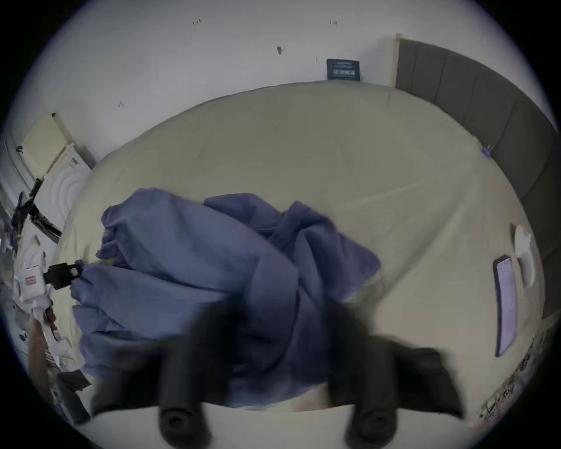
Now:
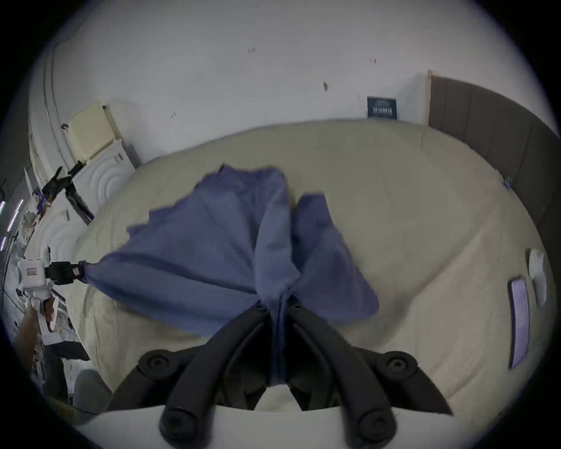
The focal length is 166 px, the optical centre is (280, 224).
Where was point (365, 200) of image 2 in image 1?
[318, 173]
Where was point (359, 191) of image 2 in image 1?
[311, 162]
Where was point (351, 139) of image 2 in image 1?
[306, 104]
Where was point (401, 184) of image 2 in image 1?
[363, 151]
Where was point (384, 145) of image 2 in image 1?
[344, 107]
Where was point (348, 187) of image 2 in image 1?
[298, 158]
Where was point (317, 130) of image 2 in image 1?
[269, 97]
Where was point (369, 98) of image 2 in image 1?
[329, 61]
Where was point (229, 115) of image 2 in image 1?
[176, 93]
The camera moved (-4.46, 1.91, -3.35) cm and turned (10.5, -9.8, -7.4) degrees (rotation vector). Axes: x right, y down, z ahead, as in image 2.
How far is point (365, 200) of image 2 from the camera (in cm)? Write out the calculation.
Match in image 1: (318, 173)
Lens distortion: too large to triangulate
Depth by eye ≈ 25.4 cm
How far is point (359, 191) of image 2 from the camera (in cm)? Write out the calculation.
Match in image 1: (311, 162)
Lens distortion: too large to triangulate
Depth by eye ≈ 27.2 cm
